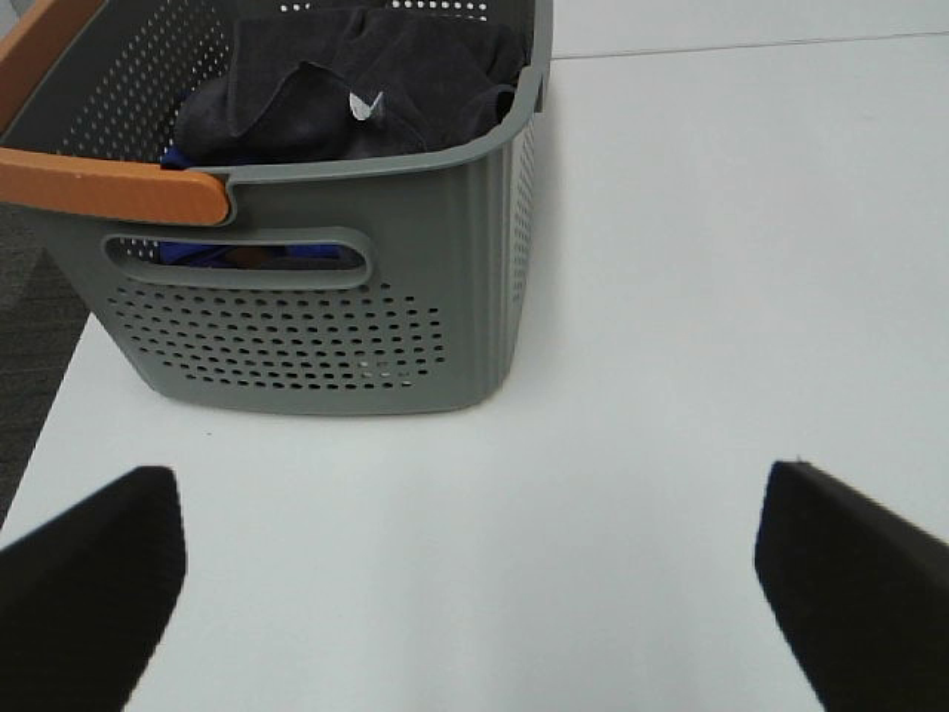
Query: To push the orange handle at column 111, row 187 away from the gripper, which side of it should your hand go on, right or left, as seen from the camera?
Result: Right.
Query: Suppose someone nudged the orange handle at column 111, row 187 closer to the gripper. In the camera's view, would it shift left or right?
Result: Right.
